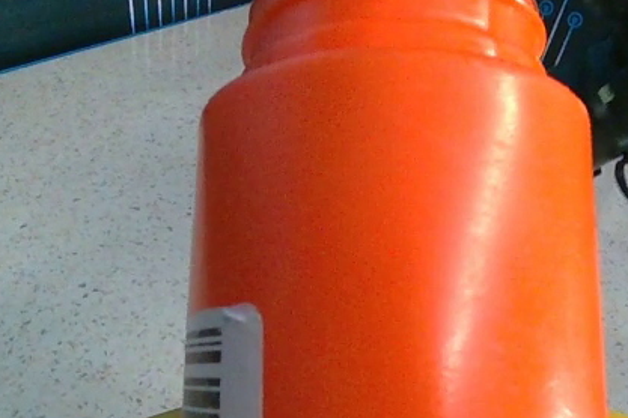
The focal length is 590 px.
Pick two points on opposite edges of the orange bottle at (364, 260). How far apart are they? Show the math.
Real span ≈ 4.7 cm
Opposite edges: (193, 260), (595, 260)
Apparent span = 595 - 193 = 402 px
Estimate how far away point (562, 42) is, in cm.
68.6
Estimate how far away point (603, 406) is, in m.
0.068
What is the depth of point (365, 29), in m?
0.063
